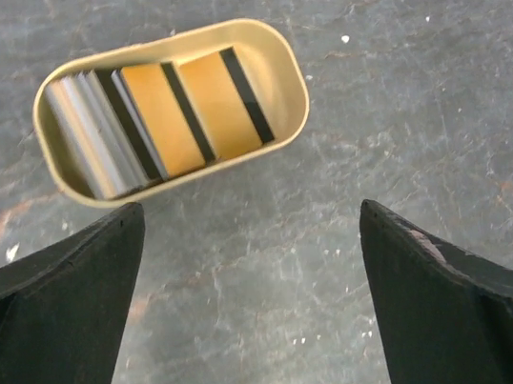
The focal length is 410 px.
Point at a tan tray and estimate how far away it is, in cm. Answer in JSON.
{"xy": [264, 50], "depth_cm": 33.8}
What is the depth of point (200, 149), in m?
0.32
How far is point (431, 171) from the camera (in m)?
0.39
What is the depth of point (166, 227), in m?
0.32
